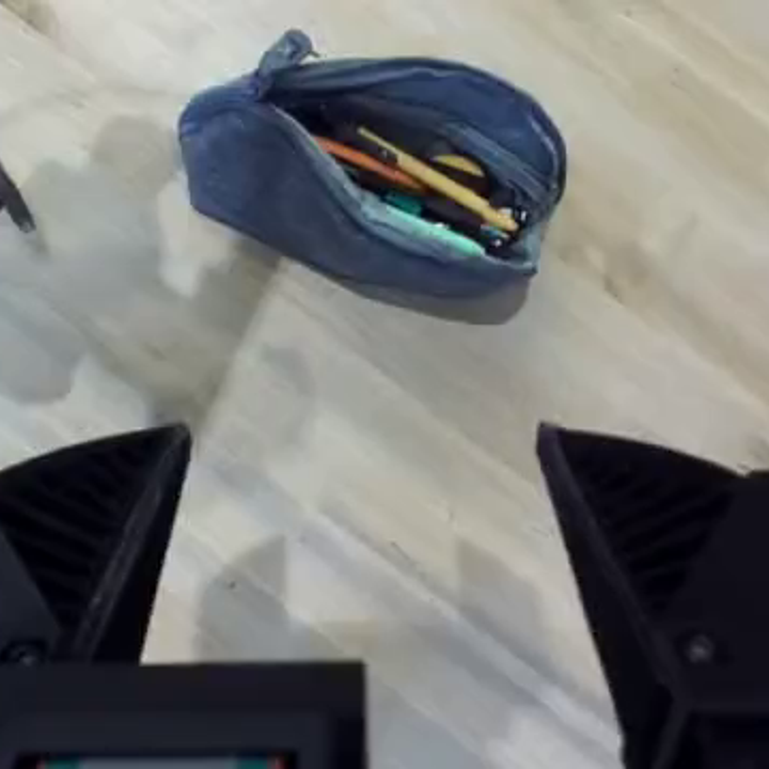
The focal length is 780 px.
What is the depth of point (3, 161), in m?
0.491
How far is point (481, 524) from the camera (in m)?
0.473
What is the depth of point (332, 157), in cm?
47.3
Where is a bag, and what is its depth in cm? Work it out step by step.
Location: (270, 184)
Edge pixels: (180, 126), (555, 202)
Span in the image = √((555 − 180)² + (202 − 126)²) = 383 px
True span ≈ 23.0 cm
Depth = focal length × true span / span in the image = 780 × 23.0 / 383 = 46.8 cm
